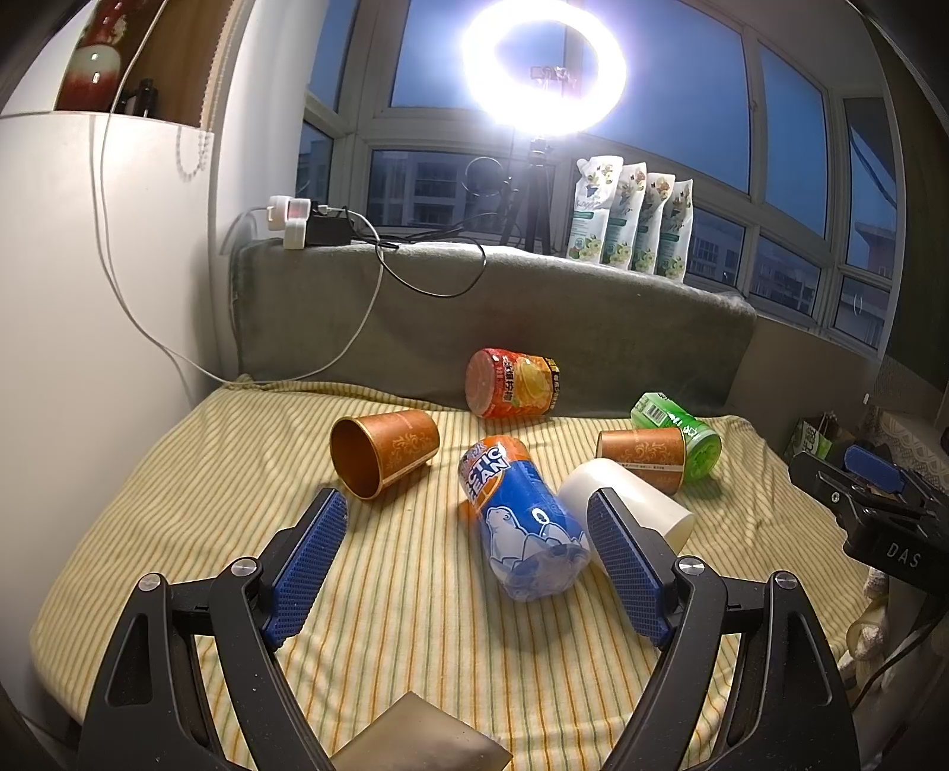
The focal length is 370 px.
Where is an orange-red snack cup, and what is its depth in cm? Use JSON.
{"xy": [505, 384], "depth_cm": 40.8}
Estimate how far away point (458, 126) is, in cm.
97.0
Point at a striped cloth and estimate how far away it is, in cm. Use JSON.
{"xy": [410, 611], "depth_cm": 20.4}
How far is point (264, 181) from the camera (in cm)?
51.3
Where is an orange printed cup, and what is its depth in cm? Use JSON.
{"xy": [380, 437], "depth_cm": 28.1}
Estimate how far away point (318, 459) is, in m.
0.341
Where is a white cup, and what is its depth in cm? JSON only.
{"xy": [653, 509], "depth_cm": 21.0}
